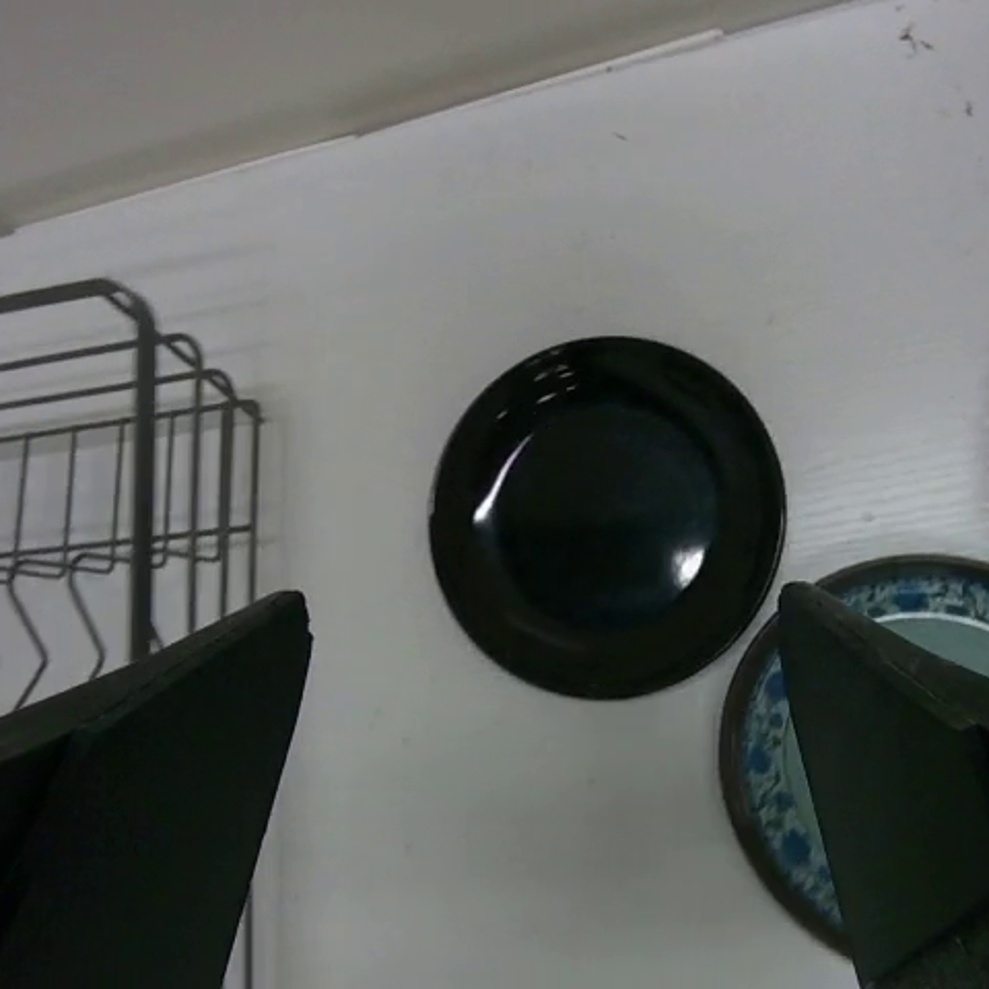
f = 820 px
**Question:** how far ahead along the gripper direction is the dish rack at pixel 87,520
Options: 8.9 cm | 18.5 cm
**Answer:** 18.5 cm

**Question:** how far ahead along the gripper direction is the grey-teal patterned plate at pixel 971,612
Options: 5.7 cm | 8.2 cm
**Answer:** 8.2 cm

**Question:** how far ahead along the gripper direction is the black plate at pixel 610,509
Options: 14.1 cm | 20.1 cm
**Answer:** 14.1 cm

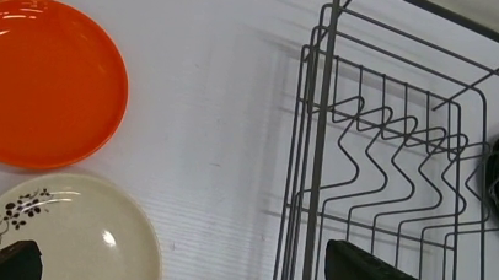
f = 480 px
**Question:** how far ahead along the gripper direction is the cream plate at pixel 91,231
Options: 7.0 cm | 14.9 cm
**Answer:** 14.9 cm

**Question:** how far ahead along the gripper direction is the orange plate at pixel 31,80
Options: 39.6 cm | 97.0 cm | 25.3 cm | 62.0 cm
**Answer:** 25.3 cm

